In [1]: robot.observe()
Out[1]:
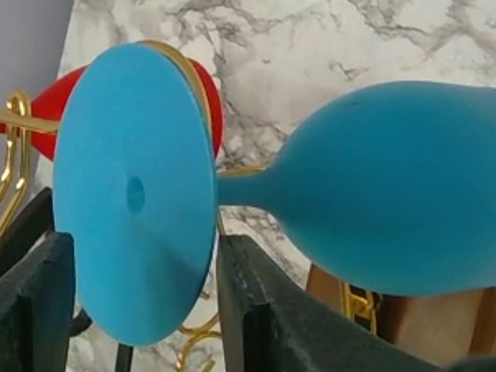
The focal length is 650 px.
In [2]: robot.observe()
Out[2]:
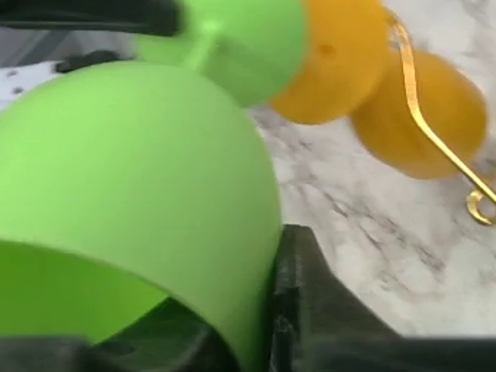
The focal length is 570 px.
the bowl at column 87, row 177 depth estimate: 3.7 inches
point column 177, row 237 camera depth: 3.6 inches
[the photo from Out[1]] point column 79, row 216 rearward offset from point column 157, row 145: 1.1 inches
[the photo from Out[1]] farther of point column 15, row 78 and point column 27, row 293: Point column 15, row 78
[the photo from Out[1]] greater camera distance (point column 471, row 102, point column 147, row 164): Point column 471, row 102
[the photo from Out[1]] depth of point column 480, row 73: 15.5 inches
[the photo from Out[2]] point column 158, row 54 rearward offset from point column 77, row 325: 3.8 inches
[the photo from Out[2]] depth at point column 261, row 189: 4.7 inches
